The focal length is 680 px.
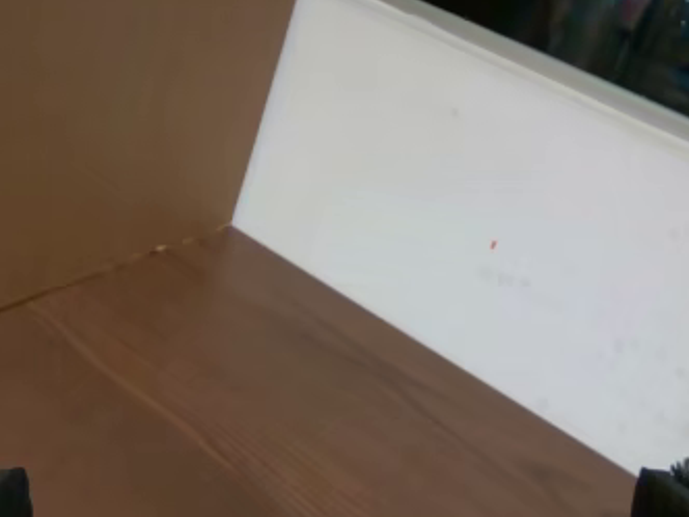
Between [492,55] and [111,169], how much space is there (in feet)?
1.40

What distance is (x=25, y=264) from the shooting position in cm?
66.9

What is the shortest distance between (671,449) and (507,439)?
18.5cm

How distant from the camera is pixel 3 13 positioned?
0.51 metres

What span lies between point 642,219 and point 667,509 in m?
0.68

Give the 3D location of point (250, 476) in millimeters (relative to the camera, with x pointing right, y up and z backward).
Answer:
(-84, -193, -595)

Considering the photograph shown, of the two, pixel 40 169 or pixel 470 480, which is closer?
pixel 40 169

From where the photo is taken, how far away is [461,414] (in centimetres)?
77.3

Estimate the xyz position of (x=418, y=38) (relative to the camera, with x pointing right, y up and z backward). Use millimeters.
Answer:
(84, 251, -770)

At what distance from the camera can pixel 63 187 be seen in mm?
655

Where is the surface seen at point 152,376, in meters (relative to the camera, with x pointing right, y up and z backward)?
(-0.190, -0.117, -0.662)

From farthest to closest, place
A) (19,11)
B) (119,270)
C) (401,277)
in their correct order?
(401,277) > (119,270) > (19,11)

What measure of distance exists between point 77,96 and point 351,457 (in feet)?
1.40

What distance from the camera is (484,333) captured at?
82.9 cm

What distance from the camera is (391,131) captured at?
2.675 ft

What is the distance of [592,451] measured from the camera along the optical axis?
798 mm

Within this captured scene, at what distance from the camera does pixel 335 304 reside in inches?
34.88

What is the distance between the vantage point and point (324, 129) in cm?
85.8

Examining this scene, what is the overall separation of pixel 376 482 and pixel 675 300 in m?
0.37

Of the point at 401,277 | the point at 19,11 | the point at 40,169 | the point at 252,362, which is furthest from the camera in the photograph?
the point at 401,277

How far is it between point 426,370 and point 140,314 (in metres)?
0.35

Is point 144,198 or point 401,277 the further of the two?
point 401,277
